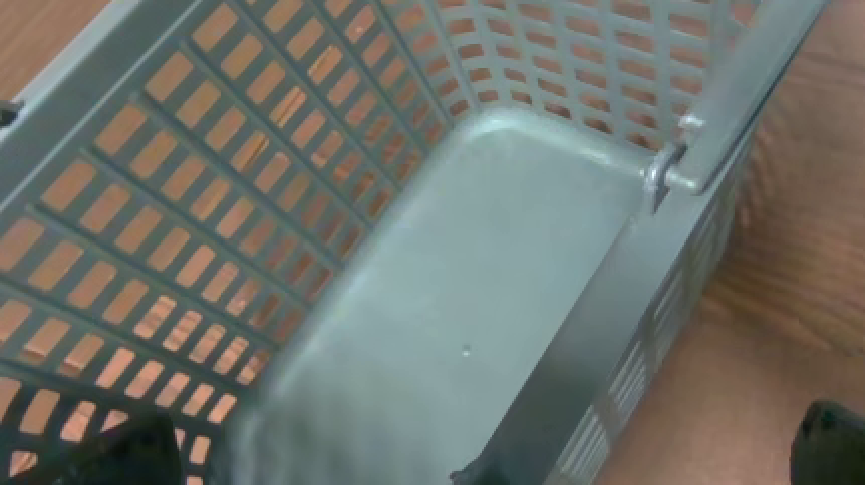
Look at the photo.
The distance from the gripper fingertips to the grey plastic lattice basket seen at [332, 221] is what? (in centimetres) Answer in JSON. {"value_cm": 37.3}
